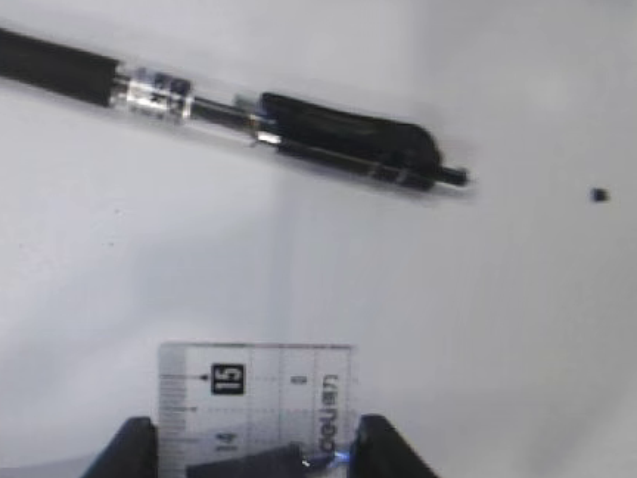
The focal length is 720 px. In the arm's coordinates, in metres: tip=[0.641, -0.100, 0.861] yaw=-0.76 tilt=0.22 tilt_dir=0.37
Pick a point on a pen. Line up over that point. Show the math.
Pen: at (394, 152)
Spot straight below the gripper: (219, 318)
Gap right in the image ≈ 0.044 m
Gap up in the image ≈ 0.043 m
Image right, in the arm's axes = (cos(yaw), sin(yaw)) = (cos(-0.76), sin(-0.76)) = (0.725, -0.689)
Image up, in the arm's axes = (-sin(yaw), cos(yaw)) = (0.689, 0.725)
Move = gap right × image right + gap up × image up = 0.044 × (0.725, -0.689) + 0.043 × (0.689, 0.725) = (0.062, 0.001) m
New position = tip + move = (0.641, -0.100) + (0.062, 0.001) = (0.703, -0.099) m
Distance to move = √(0.062² + 0.001²) = 0.062 m
Lined up before moving (within 0.02 m)? 0.062 ≥ 0.02, so no
